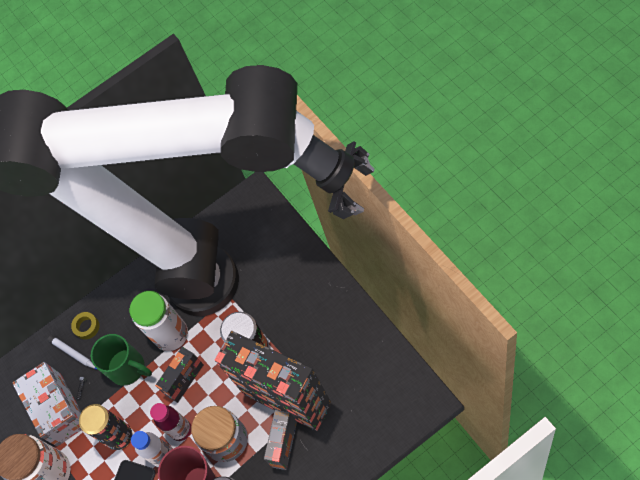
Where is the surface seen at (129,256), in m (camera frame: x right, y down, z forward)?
(-0.458, 0.040, 2.322)

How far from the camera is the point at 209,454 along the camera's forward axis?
1679 millimetres

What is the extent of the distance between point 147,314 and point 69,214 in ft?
1.498

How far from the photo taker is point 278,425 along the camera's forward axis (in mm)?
1671

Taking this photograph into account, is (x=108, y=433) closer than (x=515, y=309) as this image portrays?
Yes

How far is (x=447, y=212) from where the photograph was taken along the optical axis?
9.070 ft

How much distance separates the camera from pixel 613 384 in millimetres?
2489

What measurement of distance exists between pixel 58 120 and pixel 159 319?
46.5cm

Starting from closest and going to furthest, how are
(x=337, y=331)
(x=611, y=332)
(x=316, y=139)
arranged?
1. (x=316, y=139)
2. (x=337, y=331)
3. (x=611, y=332)

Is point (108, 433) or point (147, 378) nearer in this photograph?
point (108, 433)

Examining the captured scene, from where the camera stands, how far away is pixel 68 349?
185.9 centimetres

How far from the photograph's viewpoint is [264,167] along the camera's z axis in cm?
143.2

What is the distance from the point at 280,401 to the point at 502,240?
1249mm

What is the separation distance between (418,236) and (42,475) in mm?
768

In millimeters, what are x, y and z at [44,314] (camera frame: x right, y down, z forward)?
(-650, 176, 2277)

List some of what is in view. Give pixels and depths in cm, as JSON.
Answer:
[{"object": "bottle", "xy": [150, 446], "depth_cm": 165.4}]

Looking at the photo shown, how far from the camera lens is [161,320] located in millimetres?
1721

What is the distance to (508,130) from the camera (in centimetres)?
284.4
